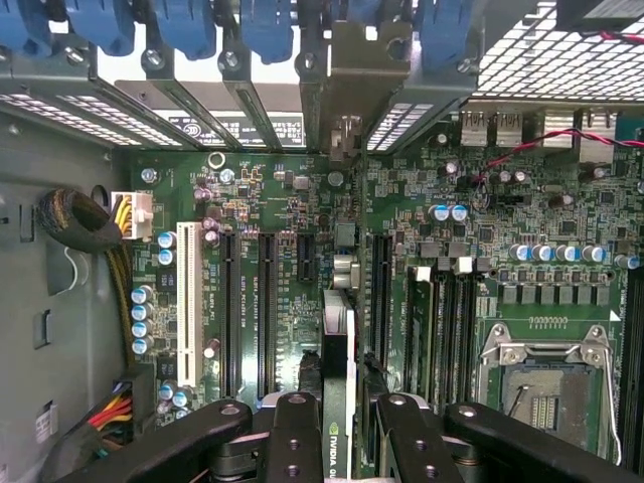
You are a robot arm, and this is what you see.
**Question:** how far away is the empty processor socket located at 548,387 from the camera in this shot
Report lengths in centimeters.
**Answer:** 22.0 centimeters

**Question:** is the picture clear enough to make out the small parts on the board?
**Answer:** yeah, it's fairly sharp and well lit, so most of the small parts show up.

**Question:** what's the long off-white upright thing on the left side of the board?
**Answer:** an expansion slot

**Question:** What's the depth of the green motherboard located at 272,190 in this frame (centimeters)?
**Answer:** 21.3 centimeters

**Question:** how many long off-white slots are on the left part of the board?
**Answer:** there's just one.

